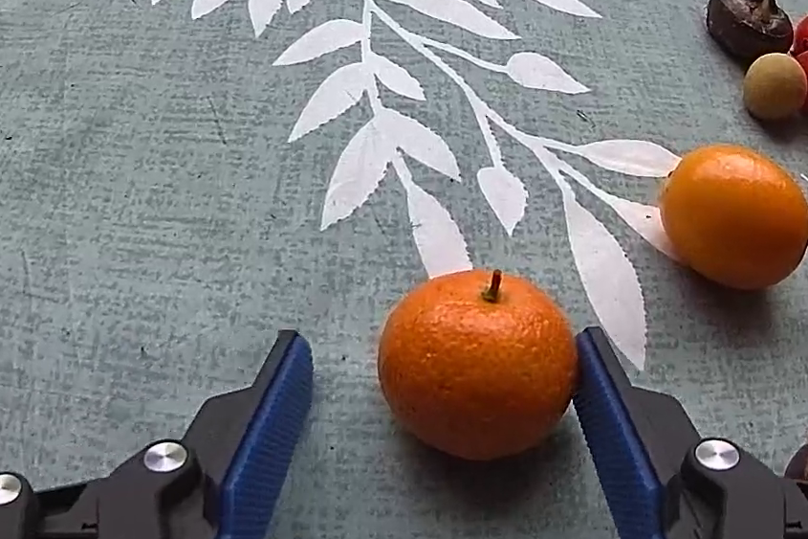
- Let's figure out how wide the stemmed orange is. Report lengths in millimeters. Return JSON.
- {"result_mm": 39}
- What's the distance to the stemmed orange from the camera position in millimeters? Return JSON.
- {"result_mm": 101}
